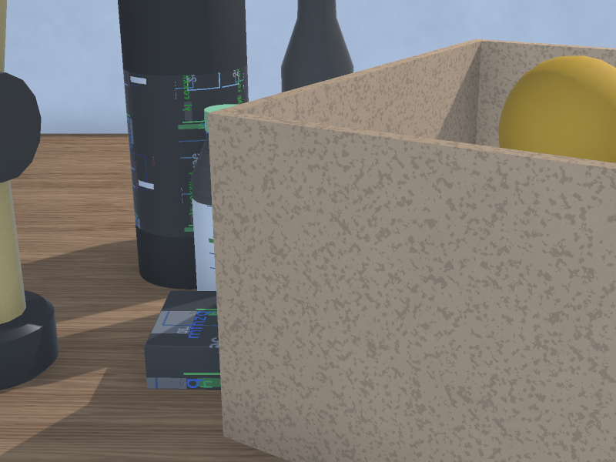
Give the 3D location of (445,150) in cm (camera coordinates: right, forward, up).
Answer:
(5.3, 34.5, 3.1)

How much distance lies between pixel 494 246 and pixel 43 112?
900 millimetres

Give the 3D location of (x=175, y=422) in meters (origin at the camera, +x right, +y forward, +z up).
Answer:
(-0.071, 0.477, -0.102)

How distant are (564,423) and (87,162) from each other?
745 mm

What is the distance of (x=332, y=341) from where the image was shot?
1.326ft

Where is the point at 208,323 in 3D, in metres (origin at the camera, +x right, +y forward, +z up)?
(-0.059, 0.528, -0.055)

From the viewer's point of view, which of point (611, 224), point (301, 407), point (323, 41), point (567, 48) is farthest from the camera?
point (323, 41)

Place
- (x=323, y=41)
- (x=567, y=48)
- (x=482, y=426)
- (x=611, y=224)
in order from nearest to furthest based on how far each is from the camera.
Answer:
1. (x=611, y=224)
2. (x=482, y=426)
3. (x=567, y=48)
4. (x=323, y=41)

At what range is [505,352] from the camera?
1.167 ft

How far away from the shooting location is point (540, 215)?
0.33m

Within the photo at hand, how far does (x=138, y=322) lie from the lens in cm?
59.6

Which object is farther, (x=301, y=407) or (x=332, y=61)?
(x=332, y=61)

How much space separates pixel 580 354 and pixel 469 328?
0.148 feet

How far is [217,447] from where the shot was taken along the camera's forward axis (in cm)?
45.3

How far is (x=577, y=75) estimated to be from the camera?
486mm

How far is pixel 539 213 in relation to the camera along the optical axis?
33.1 cm

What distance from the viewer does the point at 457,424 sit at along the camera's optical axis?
37.8cm

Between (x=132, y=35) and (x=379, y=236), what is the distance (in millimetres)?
301

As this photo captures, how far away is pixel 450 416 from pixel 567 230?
101 millimetres

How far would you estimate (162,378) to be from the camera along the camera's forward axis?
50.7 centimetres

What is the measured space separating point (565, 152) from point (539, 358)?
0.560 ft

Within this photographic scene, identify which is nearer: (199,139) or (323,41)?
(199,139)
